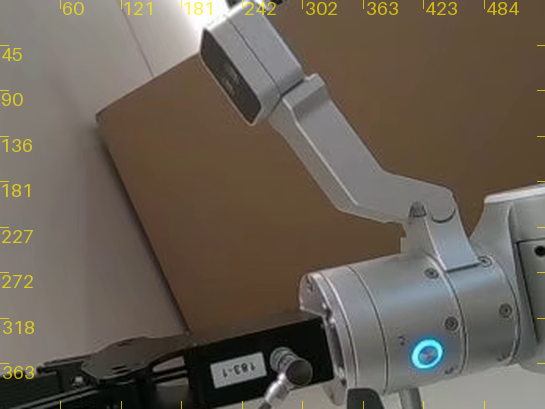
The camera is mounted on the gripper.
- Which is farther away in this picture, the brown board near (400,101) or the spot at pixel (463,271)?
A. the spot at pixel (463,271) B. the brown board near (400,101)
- B. the brown board near (400,101)
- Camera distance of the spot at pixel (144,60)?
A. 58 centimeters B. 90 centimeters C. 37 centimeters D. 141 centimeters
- D. 141 centimeters
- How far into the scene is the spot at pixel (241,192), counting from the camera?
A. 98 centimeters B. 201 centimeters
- A. 98 centimeters
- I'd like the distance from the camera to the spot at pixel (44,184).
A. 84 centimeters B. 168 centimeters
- A. 84 centimeters
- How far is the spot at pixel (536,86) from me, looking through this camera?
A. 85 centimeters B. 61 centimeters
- A. 85 centimeters
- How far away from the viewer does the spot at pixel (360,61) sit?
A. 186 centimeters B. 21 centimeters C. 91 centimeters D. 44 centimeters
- C. 91 centimeters
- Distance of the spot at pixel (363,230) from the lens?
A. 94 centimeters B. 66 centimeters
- A. 94 centimeters
